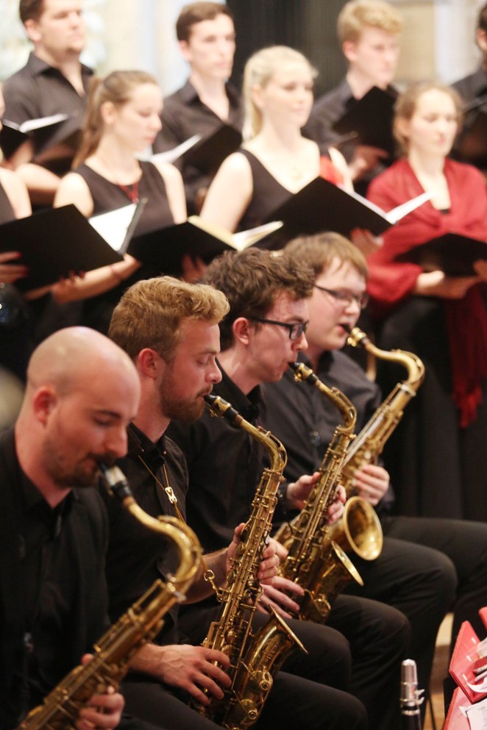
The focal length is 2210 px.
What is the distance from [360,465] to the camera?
748 cm

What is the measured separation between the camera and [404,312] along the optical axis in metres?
9.20

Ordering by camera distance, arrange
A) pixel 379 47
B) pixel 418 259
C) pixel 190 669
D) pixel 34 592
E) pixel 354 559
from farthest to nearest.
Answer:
1. pixel 379 47
2. pixel 418 259
3. pixel 354 559
4. pixel 190 669
5. pixel 34 592

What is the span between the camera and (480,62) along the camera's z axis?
11.2 metres

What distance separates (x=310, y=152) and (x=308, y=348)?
2037mm

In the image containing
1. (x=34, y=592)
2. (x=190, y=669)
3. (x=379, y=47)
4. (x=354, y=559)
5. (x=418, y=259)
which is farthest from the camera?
(x=379, y=47)

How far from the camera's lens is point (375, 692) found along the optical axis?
659 centimetres

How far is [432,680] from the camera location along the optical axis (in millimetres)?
8055

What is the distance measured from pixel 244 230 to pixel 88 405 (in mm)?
5077

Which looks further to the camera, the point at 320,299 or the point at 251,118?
the point at 251,118

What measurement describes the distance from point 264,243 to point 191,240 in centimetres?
133

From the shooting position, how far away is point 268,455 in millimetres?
6344

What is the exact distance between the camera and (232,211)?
8.86m

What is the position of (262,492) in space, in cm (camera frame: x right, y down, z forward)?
(5, 34, 588)

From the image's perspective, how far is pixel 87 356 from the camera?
403 centimetres

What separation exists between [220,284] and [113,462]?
2.39 meters

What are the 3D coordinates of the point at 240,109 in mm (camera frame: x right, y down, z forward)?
(-16, -1216, 10508)

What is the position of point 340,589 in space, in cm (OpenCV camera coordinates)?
(28, 66, 650)

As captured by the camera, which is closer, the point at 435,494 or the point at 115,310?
the point at 115,310

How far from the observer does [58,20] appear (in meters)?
8.89

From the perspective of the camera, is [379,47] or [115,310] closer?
[115,310]

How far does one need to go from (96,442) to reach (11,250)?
287cm

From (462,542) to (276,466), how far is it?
203 cm
